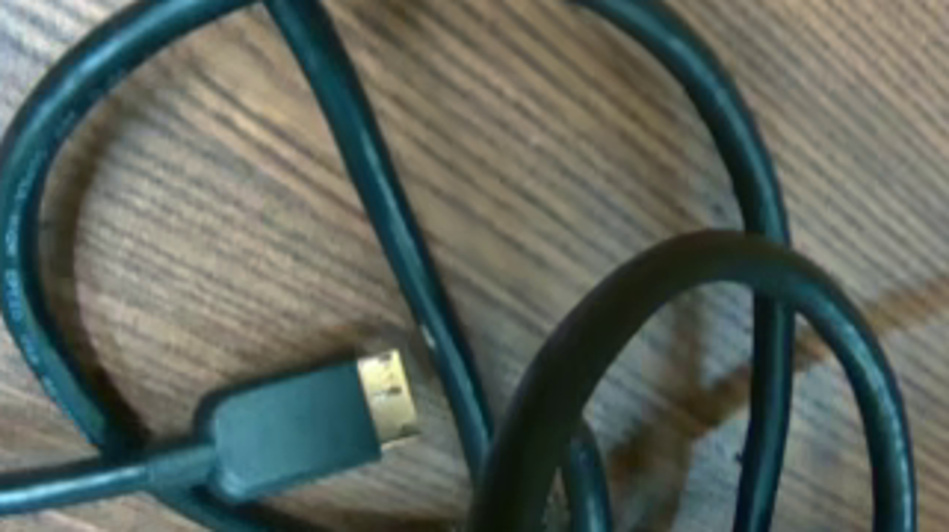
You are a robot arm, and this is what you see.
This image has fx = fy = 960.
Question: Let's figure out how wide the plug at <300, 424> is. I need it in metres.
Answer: My estimate is 0.014 metres.

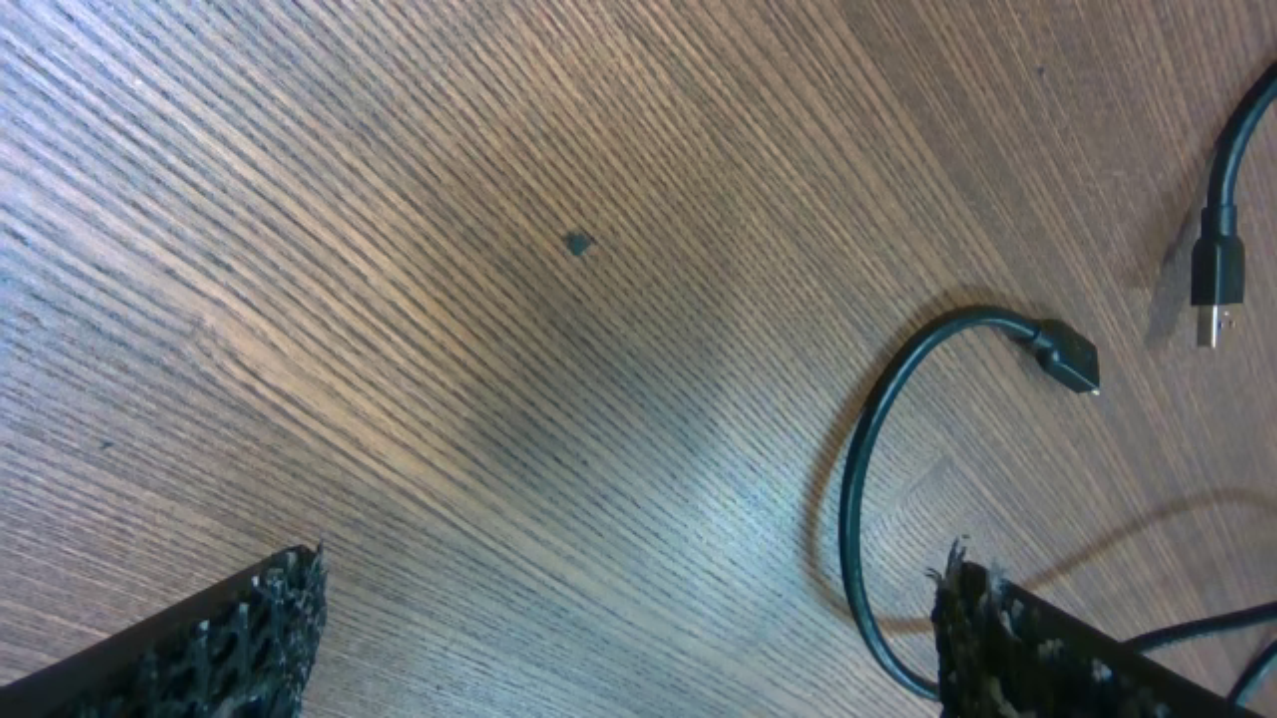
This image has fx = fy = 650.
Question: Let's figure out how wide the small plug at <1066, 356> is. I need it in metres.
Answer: My estimate is 0.016 metres.

